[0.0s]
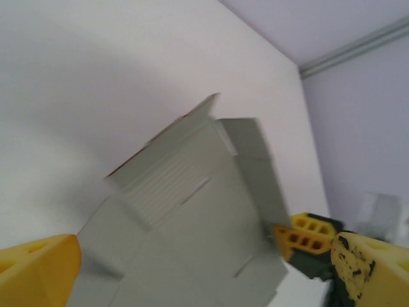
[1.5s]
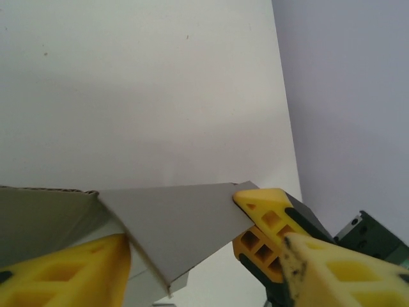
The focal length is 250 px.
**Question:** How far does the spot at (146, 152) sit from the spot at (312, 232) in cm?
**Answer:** Just about 16.1 cm.

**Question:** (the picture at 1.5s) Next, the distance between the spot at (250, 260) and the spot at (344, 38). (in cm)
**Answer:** Close to 54.1 cm.

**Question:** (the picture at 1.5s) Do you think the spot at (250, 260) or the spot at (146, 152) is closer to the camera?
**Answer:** The spot at (250, 260) is closest.

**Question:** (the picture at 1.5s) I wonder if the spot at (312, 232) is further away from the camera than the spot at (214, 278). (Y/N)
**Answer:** N

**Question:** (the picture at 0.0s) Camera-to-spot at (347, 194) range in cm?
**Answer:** 66.9 cm.

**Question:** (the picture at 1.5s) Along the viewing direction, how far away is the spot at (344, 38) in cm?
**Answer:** About 52.6 cm from the camera.

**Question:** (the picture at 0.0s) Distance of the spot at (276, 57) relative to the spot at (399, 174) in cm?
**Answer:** Straight line: 41.2 cm.

